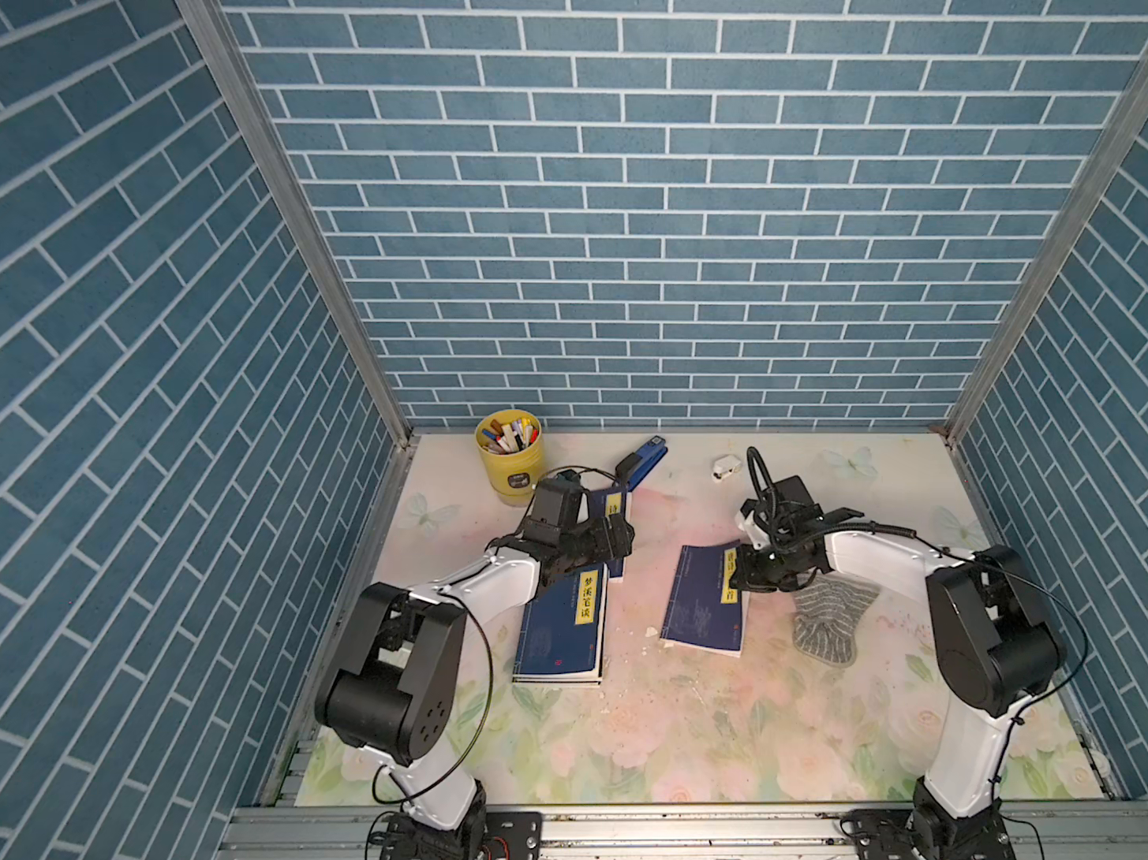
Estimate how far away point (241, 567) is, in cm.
78.2
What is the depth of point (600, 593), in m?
0.924
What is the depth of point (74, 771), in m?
0.563
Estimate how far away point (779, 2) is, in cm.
71.0
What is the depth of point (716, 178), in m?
0.872
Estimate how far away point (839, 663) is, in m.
0.908
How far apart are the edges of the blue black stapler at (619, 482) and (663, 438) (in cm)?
13.6
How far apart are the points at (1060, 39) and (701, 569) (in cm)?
88.5
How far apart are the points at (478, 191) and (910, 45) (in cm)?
62.6
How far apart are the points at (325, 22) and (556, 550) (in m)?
0.720
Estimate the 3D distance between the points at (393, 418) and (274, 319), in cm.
37.1
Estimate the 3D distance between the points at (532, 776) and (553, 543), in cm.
33.7
